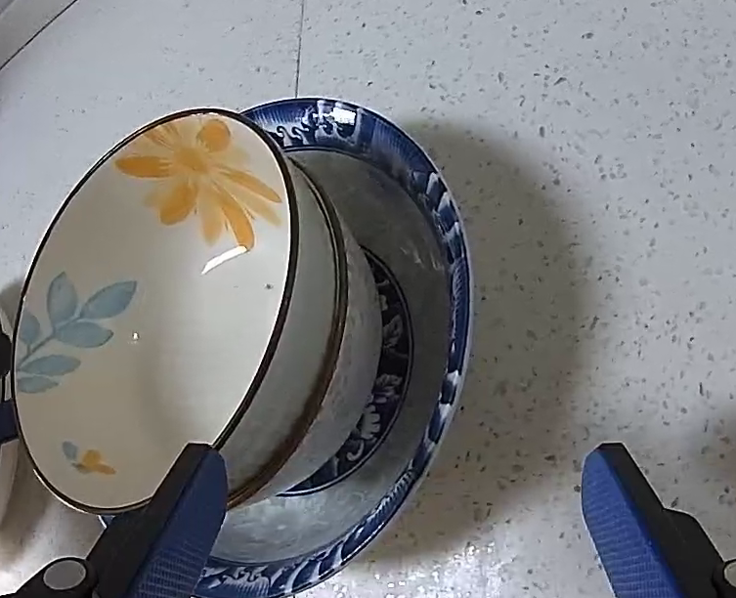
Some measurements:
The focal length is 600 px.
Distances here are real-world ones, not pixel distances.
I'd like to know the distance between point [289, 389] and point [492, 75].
around 6.0 inches
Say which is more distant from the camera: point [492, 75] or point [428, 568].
point [492, 75]
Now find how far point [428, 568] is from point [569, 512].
around 1.9 inches
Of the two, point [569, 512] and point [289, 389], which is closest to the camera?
point [289, 389]
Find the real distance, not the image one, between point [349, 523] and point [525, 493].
around 2.1 inches
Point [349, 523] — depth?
around 6.6 inches
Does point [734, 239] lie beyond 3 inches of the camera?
yes
